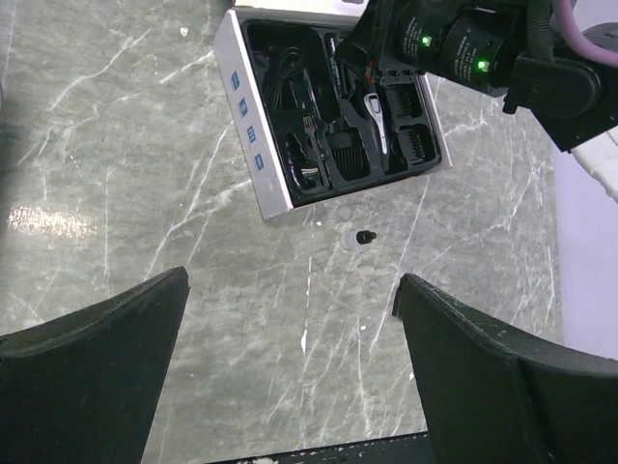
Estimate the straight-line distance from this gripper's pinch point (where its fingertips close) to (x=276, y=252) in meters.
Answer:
0.278

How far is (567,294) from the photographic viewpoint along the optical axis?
2.540 feet

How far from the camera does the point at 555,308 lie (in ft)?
2.408

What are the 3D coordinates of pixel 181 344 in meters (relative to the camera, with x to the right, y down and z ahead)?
(-0.121, 0.105, 0.359)

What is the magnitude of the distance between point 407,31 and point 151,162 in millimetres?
264

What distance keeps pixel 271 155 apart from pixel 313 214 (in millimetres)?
113

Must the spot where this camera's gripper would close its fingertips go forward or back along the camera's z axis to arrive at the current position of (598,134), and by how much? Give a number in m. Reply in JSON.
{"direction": "forward", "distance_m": 0.103}

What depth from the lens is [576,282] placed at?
0.765 metres

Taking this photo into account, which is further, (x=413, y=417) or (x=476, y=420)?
(x=413, y=417)

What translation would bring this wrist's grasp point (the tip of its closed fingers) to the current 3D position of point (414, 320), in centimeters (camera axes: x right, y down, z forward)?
(4.2, 1.2, -2.0)

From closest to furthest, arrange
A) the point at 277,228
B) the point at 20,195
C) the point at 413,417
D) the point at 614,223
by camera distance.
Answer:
1. the point at 20,195
2. the point at 277,228
3. the point at 413,417
4. the point at 614,223

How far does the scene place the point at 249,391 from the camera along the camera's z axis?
1.277ft

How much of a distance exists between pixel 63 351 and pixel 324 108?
1.367ft

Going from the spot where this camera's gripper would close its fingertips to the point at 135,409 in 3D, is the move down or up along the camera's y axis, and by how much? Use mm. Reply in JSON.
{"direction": "down", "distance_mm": 32}

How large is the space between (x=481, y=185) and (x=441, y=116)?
0.139m

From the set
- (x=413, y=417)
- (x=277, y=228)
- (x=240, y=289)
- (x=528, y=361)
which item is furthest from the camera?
(x=413, y=417)

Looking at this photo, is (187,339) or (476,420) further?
(187,339)

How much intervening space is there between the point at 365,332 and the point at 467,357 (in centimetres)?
40.5

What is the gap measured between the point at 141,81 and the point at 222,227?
0.540ft

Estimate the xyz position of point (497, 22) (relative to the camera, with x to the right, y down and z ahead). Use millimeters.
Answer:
(136, -151, 267)

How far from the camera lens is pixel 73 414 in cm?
7.9

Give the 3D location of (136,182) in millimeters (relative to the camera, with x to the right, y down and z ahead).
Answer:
(-162, -50, 357)

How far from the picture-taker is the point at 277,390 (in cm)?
40.5

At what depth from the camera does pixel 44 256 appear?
311 mm

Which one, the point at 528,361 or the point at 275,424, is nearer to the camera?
the point at 528,361

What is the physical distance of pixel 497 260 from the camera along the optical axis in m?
0.649

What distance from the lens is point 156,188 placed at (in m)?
0.366
